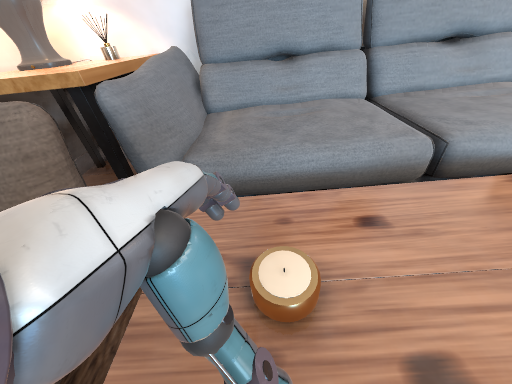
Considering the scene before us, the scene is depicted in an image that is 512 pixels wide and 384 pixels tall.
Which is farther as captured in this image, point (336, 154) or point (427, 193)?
point (336, 154)

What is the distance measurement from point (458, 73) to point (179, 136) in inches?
54.74

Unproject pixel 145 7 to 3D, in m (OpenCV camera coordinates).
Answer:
(-0.656, -1.096, 1.257)

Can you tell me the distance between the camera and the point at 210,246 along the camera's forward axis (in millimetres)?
103

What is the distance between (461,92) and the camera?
0.994 m

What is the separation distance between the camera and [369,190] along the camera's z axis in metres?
0.538

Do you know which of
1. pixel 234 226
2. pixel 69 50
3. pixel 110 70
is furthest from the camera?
pixel 69 50

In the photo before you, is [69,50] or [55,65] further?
[69,50]

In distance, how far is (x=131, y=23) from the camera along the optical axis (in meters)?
1.299

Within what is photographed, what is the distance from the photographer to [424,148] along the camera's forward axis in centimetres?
71.0

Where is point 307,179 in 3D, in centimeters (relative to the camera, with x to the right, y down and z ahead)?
(18.2, -4.4, 74.7)

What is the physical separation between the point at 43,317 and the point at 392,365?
357 mm

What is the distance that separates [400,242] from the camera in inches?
15.94

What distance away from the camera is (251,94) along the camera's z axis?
43.39 inches

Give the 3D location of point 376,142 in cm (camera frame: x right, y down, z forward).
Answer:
(40.9, -16.8, 71.8)

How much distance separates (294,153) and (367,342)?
554mm

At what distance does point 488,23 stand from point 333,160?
1.200 meters

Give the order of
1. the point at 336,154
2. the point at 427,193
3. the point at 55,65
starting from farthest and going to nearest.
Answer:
the point at 55,65
the point at 336,154
the point at 427,193

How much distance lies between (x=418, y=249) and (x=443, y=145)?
1.812ft

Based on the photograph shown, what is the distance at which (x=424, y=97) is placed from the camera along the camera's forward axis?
0.996 metres

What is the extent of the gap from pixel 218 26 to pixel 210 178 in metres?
1.247

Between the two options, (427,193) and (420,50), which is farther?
(420,50)

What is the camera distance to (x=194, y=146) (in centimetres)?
80.9
